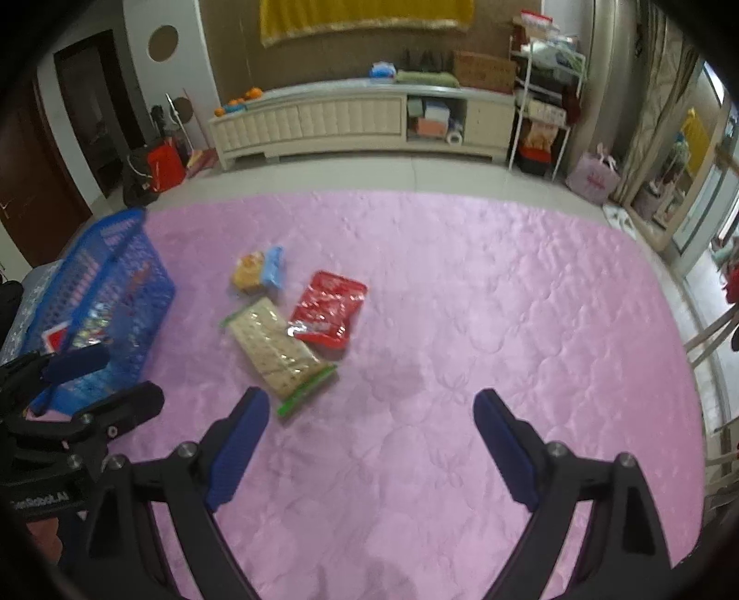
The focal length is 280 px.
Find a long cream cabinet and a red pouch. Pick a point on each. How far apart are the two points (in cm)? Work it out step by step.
Long cream cabinet: pixel (324, 120), depth: about 119.4 cm
Red pouch: pixel (328, 307), depth: about 27.8 cm
Difference across the image: about 101.0 cm
Depth difference = 119.4 - 27.8 = 91.6 cm
Total distance = sqrt(difference across the image^2 + depth difference^2) = sqrt(101.0^2 + 91.6^2) = 136.4 cm
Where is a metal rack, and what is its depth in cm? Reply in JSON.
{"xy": [544, 120], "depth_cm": 96.1}
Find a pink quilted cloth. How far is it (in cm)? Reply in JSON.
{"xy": [507, 323], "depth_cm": 27.0}
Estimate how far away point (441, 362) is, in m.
0.251
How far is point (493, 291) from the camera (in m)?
0.294
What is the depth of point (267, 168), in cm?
136.6
